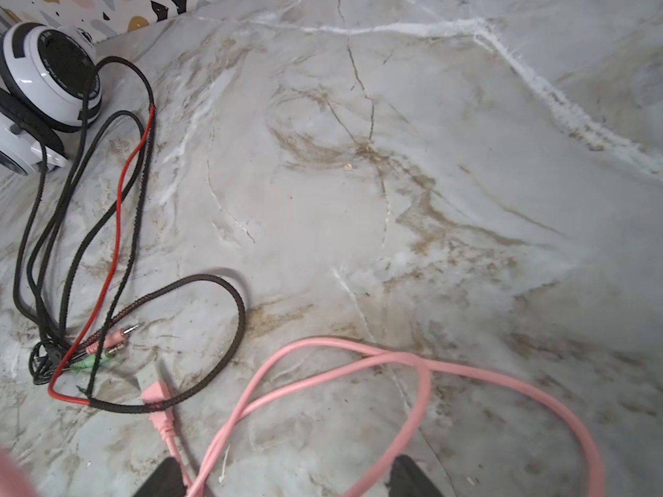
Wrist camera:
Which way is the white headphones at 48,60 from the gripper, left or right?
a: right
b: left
b: left
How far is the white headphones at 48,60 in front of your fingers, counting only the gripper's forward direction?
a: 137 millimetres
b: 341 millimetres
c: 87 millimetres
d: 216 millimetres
b: 341 millimetres
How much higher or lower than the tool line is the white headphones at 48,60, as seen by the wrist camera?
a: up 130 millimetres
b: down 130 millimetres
a: up 130 millimetres
